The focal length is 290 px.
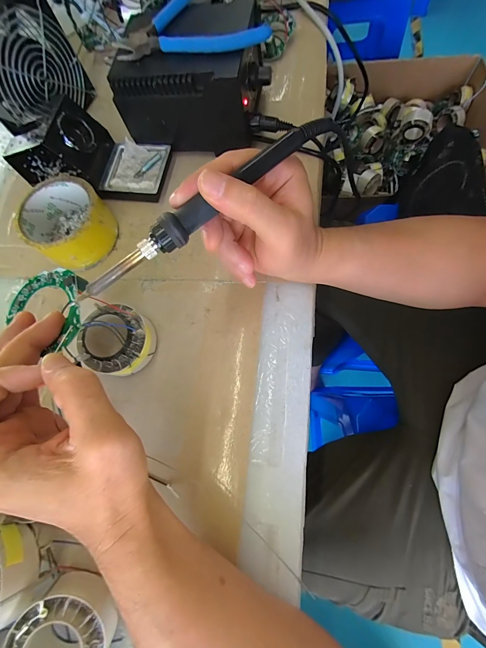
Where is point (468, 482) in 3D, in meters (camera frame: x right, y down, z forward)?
(0.236, 0.167, 0.306)

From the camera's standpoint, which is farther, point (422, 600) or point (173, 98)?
point (422, 600)

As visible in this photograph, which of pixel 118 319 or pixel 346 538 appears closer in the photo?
pixel 118 319

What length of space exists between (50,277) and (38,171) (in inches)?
9.31

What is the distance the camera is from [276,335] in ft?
0.932

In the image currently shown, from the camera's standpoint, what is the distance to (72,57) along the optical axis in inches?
13.87

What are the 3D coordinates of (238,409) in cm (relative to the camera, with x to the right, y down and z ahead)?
(-0.4, 7.8, 26.7)

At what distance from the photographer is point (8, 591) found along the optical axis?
0.202 m

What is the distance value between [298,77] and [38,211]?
0.365 metres

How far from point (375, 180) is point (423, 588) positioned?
0.760 metres

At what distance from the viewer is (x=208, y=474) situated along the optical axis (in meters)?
0.254

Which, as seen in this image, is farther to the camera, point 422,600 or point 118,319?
point 422,600

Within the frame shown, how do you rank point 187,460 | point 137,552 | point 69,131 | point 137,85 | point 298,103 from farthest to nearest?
point 298,103, point 69,131, point 137,85, point 187,460, point 137,552

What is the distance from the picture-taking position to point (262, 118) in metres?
0.312

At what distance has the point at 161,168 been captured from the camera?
1.092 ft

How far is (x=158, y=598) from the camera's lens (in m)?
0.160

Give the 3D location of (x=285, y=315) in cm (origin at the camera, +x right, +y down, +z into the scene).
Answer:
(4.2, -0.8, 28.8)

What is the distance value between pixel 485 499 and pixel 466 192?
19.32 inches

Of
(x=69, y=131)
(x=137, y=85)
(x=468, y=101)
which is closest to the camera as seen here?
(x=137, y=85)

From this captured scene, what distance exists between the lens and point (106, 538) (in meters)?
0.163

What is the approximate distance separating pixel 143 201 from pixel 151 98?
0.326 ft

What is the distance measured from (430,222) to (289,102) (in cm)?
22.5

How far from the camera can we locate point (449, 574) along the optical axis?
34.2cm
